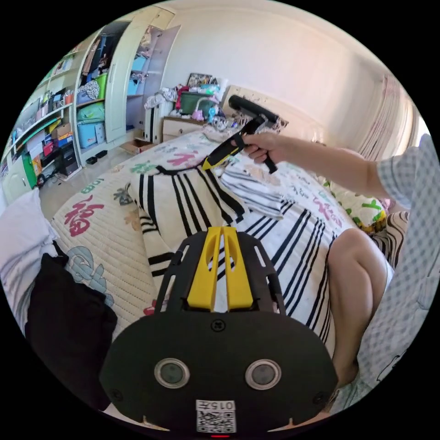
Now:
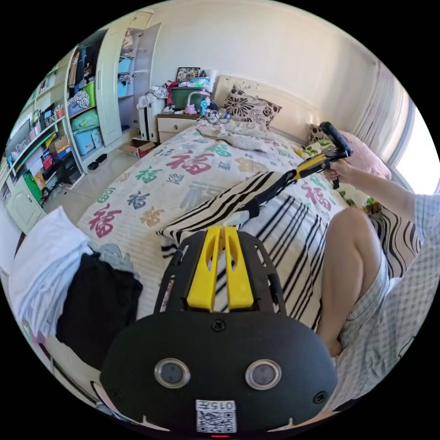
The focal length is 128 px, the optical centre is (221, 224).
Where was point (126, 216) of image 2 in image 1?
[108, 213]
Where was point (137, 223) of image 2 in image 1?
[119, 223]
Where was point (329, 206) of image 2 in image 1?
[340, 223]
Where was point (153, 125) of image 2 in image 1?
[158, 127]
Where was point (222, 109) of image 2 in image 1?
[230, 118]
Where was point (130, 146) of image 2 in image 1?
[132, 146]
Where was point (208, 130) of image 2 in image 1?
[215, 135]
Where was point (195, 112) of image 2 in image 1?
[202, 118]
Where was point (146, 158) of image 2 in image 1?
[146, 153]
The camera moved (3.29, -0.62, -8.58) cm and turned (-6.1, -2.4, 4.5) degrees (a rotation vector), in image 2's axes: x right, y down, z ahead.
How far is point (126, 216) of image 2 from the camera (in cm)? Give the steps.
Same point in image 1: (108, 213)
Lens distortion: too large to triangulate
Depth by eye ≈ 30.6 cm
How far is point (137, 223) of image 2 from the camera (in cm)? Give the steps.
Same point in image 1: (119, 223)
Lens distortion: too large to triangulate
Depth by eye ≈ 30.0 cm
